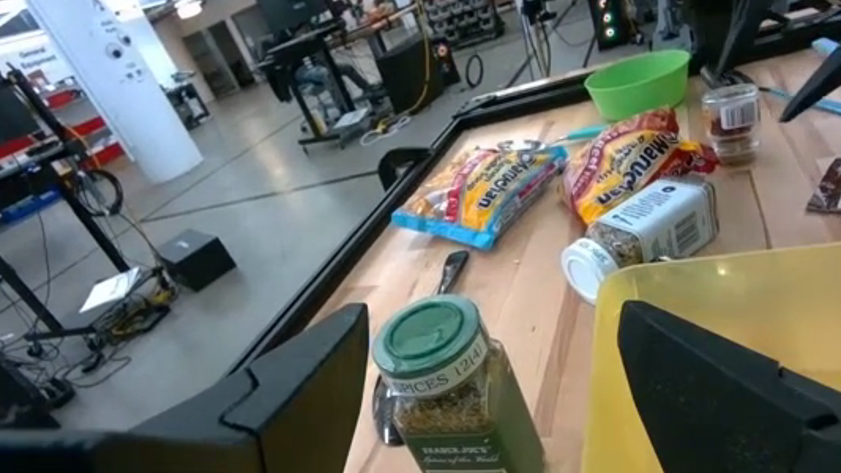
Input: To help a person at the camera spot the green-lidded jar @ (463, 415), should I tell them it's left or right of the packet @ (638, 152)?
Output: left
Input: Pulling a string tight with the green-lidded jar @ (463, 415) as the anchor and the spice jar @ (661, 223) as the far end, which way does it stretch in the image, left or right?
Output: right
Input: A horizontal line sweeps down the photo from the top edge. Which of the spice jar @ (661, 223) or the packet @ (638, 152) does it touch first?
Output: the packet
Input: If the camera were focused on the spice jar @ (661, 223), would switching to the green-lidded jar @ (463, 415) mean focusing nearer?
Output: yes
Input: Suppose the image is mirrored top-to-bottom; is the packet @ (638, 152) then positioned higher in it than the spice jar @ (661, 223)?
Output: no
